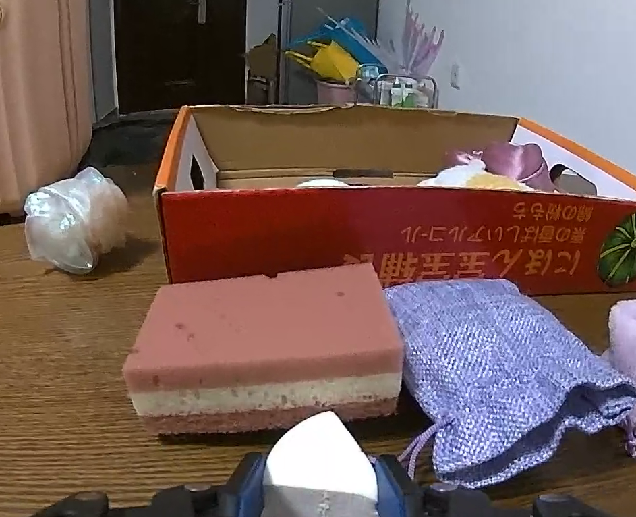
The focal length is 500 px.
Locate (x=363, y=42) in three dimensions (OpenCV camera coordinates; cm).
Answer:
(20.4, -101.3, 220.3)

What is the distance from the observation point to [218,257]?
24.2 cm

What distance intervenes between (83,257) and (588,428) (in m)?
0.275

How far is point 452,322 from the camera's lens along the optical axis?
193 millimetres

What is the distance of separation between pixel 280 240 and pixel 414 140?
0.887 ft

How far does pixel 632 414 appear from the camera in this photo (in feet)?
0.599

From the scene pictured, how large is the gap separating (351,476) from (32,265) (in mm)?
271

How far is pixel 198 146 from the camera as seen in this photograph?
1.316ft

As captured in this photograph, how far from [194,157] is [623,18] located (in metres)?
0.994

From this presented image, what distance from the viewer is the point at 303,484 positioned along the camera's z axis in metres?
0.139

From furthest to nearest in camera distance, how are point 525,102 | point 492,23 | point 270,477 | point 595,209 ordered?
point 492,23
point 525,102
point 595,209
point 270,477

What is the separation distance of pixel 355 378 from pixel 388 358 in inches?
0.53

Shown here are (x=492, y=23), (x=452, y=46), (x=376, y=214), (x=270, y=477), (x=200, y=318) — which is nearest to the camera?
(x=270, y=477)

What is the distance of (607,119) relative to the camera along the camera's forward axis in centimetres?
95.6

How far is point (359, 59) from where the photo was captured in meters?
2.356

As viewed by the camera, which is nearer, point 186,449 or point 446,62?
point 186,449

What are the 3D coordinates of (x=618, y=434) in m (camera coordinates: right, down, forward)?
(0.138, 0.075, 0.190)

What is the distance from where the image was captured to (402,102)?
5.968 feet

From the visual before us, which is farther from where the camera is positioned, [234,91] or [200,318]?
[234,91]

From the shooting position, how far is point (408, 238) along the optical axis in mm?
255

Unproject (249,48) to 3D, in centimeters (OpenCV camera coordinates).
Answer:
(-61.1, -193.2, 431.7)

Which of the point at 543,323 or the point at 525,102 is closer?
the point at 543,323

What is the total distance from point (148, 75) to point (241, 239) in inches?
183.54
